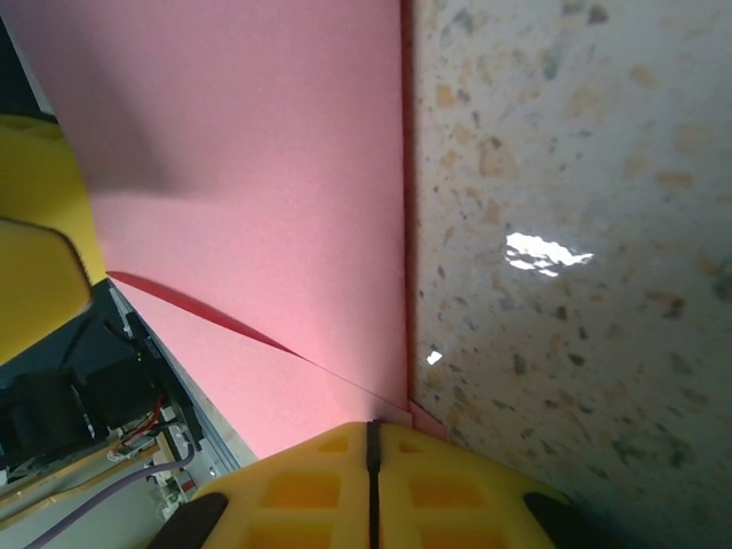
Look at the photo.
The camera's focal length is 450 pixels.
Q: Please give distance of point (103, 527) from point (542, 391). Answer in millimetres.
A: 2672
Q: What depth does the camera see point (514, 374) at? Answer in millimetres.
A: 61
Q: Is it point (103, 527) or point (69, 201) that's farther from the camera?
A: point (103, 527)
